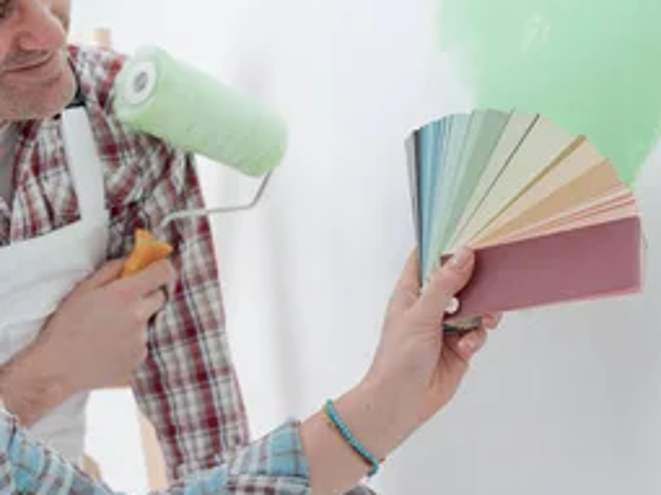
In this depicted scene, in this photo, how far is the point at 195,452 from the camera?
4.29 feet

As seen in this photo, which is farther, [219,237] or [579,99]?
[219,237]

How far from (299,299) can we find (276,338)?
9 centimetres

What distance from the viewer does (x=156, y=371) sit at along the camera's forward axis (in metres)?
1.32

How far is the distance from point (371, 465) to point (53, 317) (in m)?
0.38

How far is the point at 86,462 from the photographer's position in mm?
1624

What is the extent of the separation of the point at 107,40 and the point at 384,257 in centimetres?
66

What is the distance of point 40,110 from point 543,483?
0.51 meters

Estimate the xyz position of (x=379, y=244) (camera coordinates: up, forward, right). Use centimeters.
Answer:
(0, 118, 4)

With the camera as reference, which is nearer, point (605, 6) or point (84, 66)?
point (605, 6)

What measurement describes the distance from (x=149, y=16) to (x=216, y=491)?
0.94 meters

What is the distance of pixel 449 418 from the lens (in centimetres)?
111

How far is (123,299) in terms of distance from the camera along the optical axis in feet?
4.02

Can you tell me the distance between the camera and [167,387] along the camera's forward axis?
132 cm

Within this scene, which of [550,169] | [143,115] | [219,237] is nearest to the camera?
[550,169]

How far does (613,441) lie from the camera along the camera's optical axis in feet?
3.04

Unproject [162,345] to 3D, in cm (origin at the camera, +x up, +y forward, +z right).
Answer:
(-9, 131, -16)

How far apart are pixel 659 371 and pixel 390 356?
182 millimetres

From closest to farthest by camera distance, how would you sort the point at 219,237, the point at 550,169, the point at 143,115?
the point at 550,169
the point at 143,115
the point at 219,237

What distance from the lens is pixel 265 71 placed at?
4.54ft

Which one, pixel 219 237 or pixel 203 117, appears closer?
pixel 203 117

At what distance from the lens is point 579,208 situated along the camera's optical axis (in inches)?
32.7

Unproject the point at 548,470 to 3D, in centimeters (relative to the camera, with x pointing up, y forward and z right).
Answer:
(-16, 99, 15)
